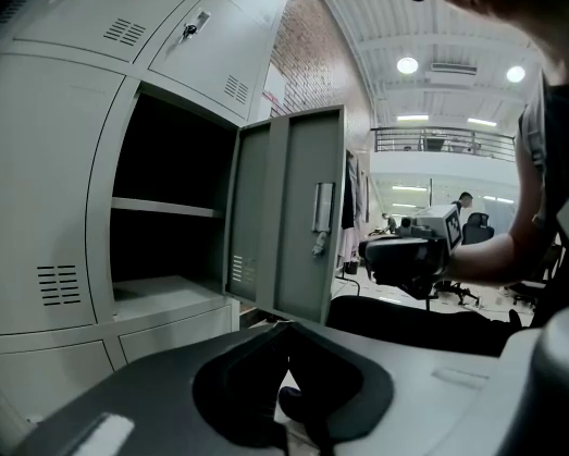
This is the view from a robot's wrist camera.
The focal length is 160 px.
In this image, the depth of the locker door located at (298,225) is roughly 0.329 m.
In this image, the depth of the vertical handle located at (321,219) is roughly 0.300 m.
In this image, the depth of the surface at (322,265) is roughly 0.298 m.
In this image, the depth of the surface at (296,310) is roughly 0.318 m.
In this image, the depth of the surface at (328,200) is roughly 0.296 m.
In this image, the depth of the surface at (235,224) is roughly 0.411 m.
